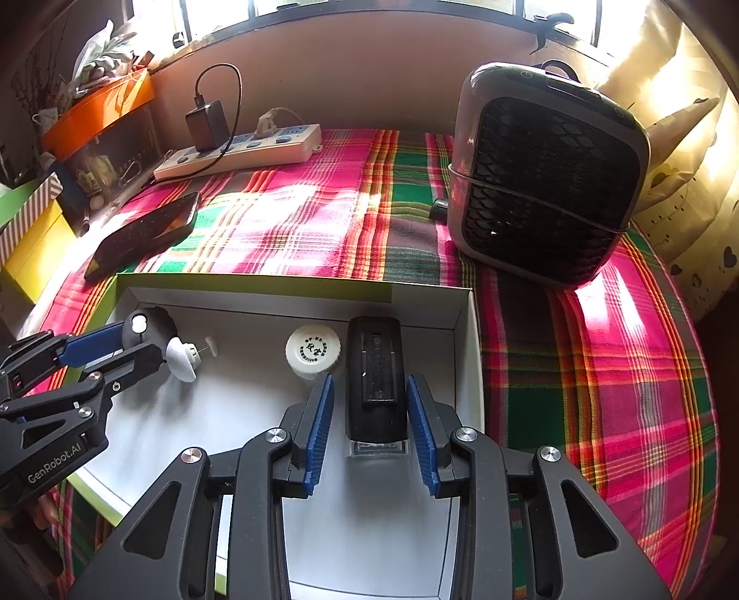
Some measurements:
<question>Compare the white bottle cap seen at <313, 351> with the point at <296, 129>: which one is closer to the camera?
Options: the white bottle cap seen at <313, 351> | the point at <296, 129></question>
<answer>the white bottle cap seen at <313, 351></answer>
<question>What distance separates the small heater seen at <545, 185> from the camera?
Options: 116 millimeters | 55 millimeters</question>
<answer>116 millimeters</answer>
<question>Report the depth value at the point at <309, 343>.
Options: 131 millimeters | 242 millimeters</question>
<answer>131 millimeters</answer>
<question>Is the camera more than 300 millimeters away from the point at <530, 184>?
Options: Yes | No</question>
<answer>No</answer>
